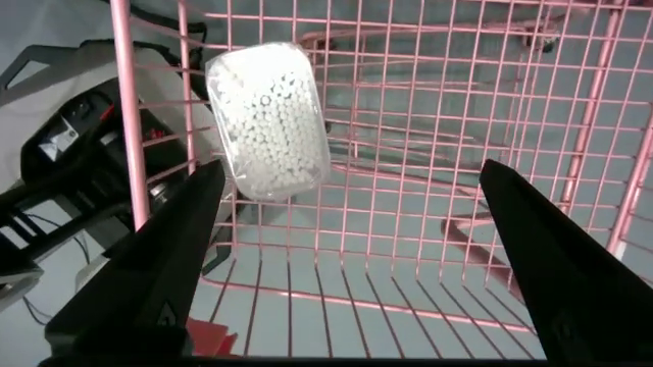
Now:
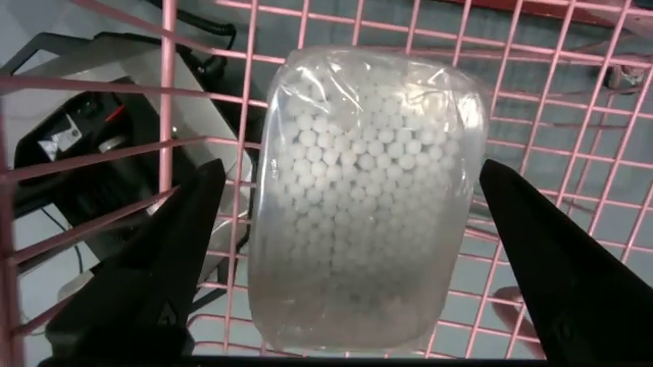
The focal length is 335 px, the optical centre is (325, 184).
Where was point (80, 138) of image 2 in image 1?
[77, 137]
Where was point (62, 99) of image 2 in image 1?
[57, 104]
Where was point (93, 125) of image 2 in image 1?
[88, 125]
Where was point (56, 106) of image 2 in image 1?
[52, 111]
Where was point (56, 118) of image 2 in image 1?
[53, 123]
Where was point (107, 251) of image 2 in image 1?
[111, 240]
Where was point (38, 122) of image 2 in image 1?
[37, 129]
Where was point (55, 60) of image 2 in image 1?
[45, 70]
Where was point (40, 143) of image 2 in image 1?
[40, 146]
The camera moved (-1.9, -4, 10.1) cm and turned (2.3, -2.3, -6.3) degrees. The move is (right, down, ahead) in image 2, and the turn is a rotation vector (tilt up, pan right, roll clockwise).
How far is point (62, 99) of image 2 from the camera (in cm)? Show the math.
Match in image 1: (57, 104)
Lens distortion: small
Corrected for the turn = (57, 104) rotated by (-2.3, 2.3, 6.3) degrees = (90, 93)
Shift in x = 90 - 62 = 28 px
Pixels from centre = 90 - 325 = -235 px
Depth = (focal length * move right - pixels from centre * move ahead) / shift = (335 * (-1.9) - (-235) * 10.1) / 28 = (-636.5 - (-2373.5)) / 28 = 1737 / 28 = 62.0 cm
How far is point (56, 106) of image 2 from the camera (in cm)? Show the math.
Match in image 1: (52, 111)
Lens distortion: small
Corrected for the turn = (52, 111) rotated by (-2.3, 2.3, 6.3) degrees = (84, 99)
Shift in x = 84 - 56 = 28 px
Pixels from centre = 84 - 325 = -241 px
Depth = (focal length * move right - pixels from centre * move ahead) / shift = (335 * (-1.9) - (-241) * 10.1) / 28 = (-636.5 - (-2434.1)) / 28 = 1797.6 / 28 = 64.2 cm
